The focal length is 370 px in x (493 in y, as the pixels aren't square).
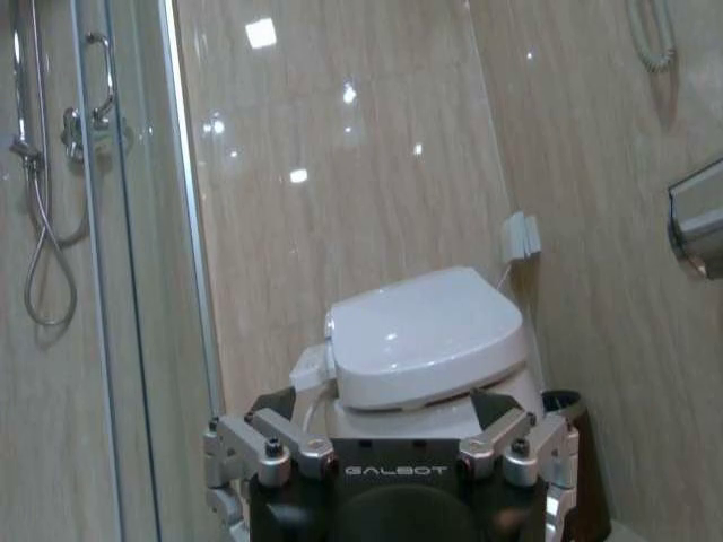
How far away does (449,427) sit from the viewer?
53.9cm

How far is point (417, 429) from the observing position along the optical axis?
551 mm
